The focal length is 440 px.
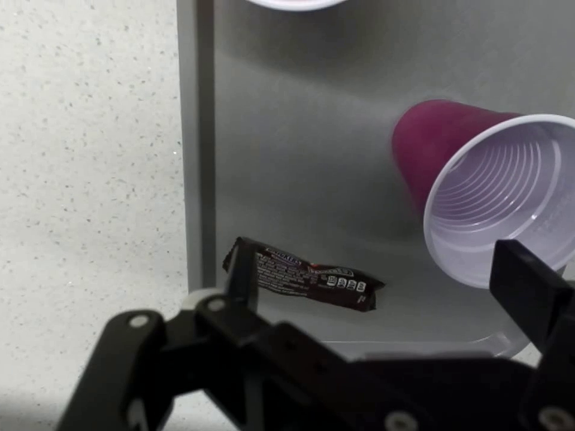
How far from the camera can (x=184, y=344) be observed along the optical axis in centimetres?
10.7

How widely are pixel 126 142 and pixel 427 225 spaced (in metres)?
0.214

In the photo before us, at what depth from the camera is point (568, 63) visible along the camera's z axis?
297mm

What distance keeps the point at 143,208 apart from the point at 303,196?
0.121 metres

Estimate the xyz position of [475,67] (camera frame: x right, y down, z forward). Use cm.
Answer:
(12.8, -10.1, 29.5)

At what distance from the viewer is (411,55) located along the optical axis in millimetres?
290

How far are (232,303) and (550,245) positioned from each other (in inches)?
7.74

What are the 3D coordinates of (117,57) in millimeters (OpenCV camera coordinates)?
(-110, -102, 284)

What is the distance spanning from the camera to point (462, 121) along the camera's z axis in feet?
0.731

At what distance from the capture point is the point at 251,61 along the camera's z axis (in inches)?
11.28

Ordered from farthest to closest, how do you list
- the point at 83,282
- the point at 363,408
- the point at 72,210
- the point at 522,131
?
the point at 83,282, the point at 72,210, the point at 522,131, the point at 363,408

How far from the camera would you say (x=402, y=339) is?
0.401 metres

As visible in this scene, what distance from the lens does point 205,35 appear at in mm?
272

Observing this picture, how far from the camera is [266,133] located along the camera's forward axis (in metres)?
0.308

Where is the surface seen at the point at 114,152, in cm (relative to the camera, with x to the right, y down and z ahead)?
(-12.3, -4.5, 31.2)

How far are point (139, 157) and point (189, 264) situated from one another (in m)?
0.087

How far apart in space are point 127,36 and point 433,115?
19.8cm

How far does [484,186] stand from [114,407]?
268mm

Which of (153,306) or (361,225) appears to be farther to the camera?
(153,306)

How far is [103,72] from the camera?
28.7 centimetres

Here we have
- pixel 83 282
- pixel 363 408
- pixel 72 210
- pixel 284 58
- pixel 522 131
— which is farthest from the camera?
pixel 83 282

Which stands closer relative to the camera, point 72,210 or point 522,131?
point 522,131

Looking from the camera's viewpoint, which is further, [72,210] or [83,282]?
[83,282]
